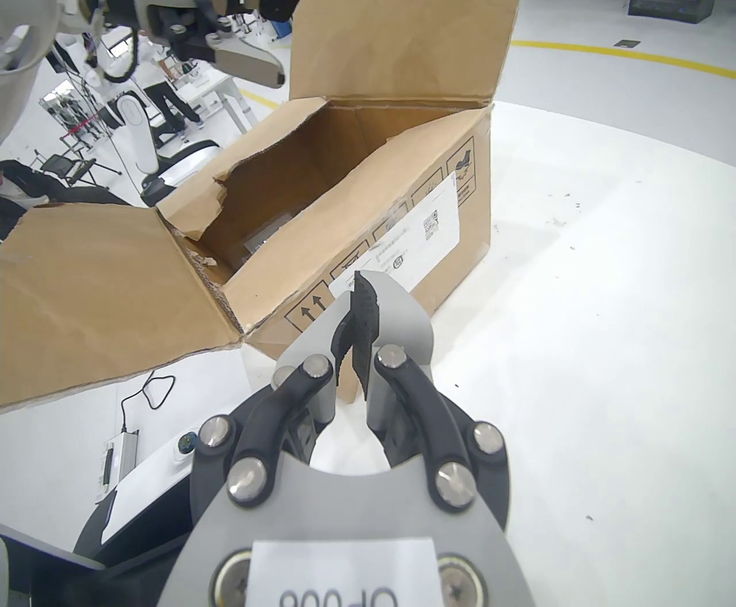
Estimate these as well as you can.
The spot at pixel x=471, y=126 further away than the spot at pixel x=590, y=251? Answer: no
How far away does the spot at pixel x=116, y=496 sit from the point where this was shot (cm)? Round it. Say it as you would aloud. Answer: sixty-five centimetres
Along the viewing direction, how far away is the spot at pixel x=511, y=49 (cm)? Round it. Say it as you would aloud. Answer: one hundred seventy-six centimetres
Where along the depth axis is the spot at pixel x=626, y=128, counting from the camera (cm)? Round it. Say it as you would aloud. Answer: one hundred six centimetres
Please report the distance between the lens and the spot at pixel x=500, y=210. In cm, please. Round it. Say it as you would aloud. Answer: thirty-four centimetres
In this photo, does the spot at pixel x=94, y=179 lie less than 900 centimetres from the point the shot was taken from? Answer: yes
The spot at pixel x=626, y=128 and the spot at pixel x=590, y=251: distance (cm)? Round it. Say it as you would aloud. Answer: one hundred forty centimetres
